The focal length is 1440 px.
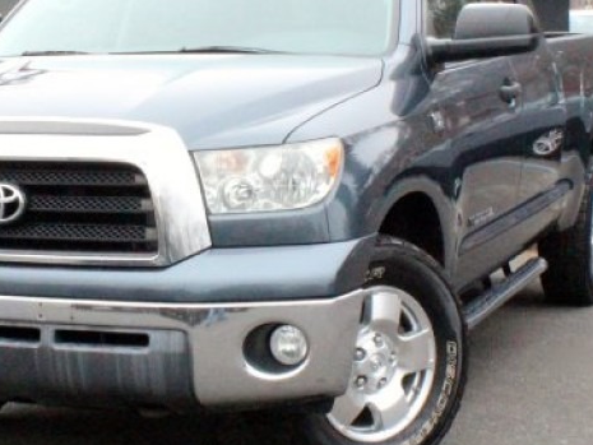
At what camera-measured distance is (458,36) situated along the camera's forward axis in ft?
18.0

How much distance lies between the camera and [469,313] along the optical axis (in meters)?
5.90

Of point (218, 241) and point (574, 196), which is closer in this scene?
point (218, 241)

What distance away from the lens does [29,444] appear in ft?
17.8

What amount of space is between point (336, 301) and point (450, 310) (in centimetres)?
80

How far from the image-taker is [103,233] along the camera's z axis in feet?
14.4

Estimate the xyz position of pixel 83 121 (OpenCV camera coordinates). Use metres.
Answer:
(-0.65, -0.31, 4.41)

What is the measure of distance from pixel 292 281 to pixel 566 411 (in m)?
2.10

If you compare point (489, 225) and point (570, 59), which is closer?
point (489, 225)

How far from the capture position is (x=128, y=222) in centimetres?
437

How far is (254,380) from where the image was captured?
169 inches

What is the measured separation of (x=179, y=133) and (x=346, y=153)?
54cm

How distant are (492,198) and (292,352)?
2.00m

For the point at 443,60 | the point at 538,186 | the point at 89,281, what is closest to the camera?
the point at 89,281

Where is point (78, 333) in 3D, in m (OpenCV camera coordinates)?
(-0.65, 0.33, 4.30)

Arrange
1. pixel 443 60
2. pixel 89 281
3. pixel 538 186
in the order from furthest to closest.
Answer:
pixel 538 186 > pixel 443 60 > pixel 89 281

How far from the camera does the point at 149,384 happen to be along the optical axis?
4268mm

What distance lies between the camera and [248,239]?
14.3 ft

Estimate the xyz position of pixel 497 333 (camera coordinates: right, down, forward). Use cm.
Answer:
(104, 58, 760)

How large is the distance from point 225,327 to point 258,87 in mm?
896

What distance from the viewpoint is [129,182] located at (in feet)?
14.3

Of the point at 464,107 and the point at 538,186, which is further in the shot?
the point at 538,186

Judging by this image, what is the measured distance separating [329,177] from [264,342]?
0.55 metres
